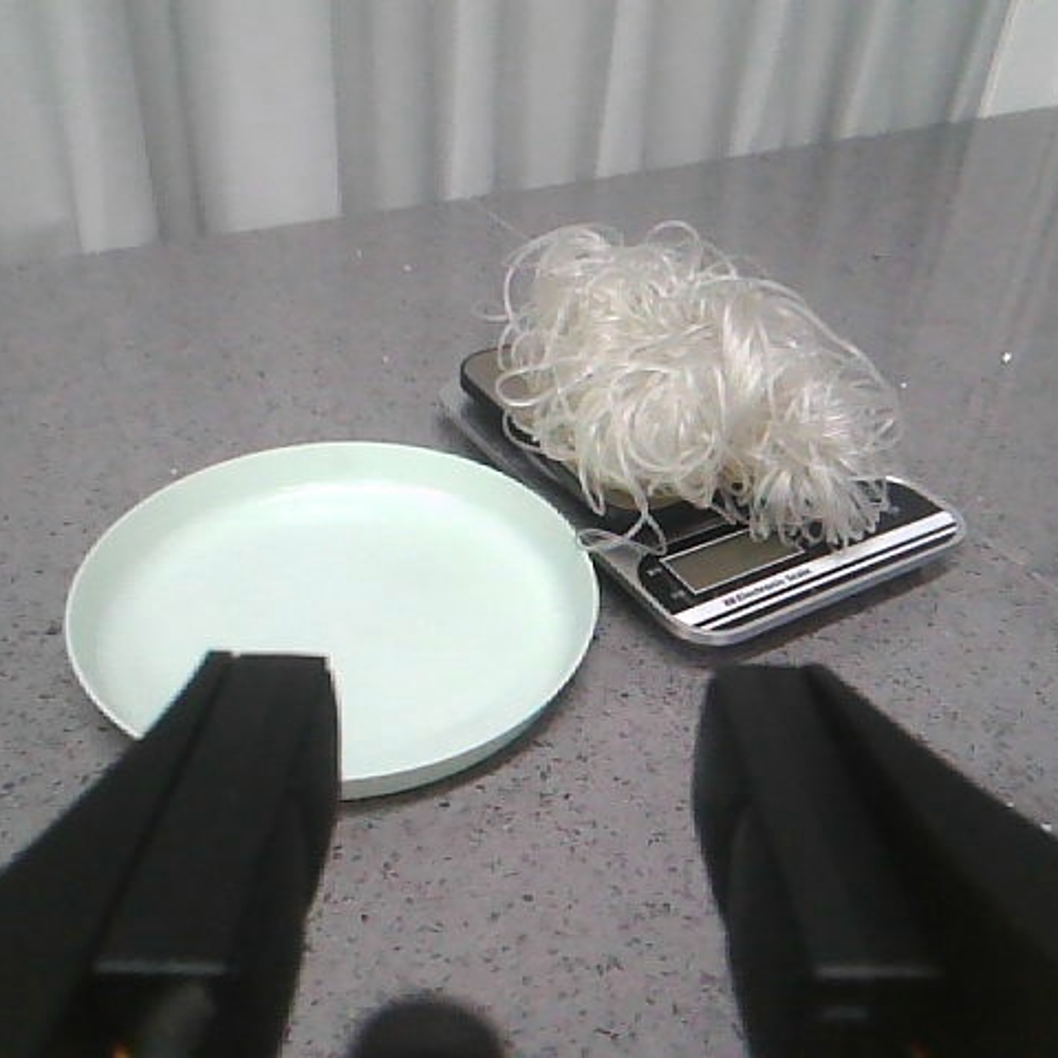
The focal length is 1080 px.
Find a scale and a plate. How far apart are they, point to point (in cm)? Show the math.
Scale: pixel (721, 589), depth ≈ 39.5 cm
Plate: pixel (406, 563), depth ≈ 42.3 cm
Difference across the image ≈ 11.9 cm
Depth difference = 42.3 - 39.5 = 2.8 cm
Total distance = sqrt(difference across the image^2 + depth difference^2) = sqrt(11.9^2 + 2.8^2) = 12.2 cm
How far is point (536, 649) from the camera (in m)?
0.38
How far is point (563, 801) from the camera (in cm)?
33.4
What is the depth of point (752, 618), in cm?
38.3
